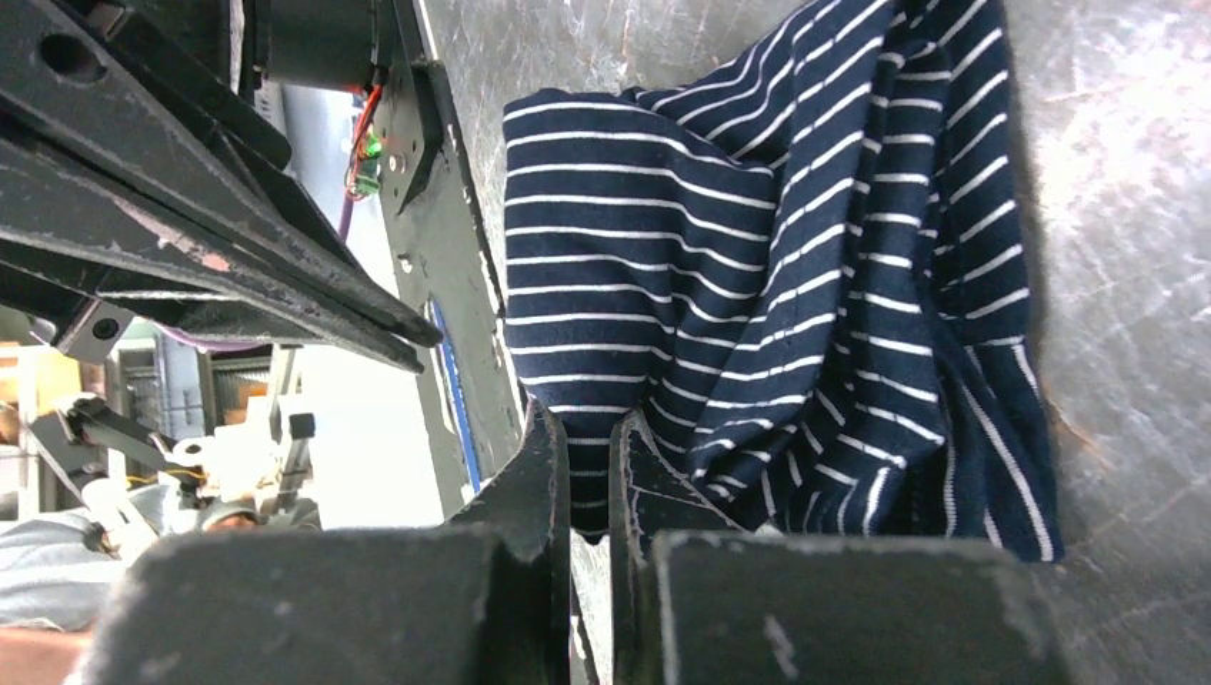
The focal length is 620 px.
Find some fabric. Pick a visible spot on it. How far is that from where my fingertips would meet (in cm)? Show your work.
Where the fingertips would meet: pixel (595, 414), depth ≈ 15.0 cm
Fabric: pixel (763, 224), depth ≈ 12.1 cm
Ahead = object depth - fingertip depth = 12.1 - 15.0 = -2.9 cm
Right of the fingertips ≈ 3.3 cm
Down from the fingertips ≈ -4.0 cm
Total distance = √(ahead² + right² + down²) = √((-2.9)² + 3.3² + (-4.0)²) = 5.9 cm
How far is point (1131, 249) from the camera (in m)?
0.085
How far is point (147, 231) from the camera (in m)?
0.112
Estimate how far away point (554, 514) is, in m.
0.082
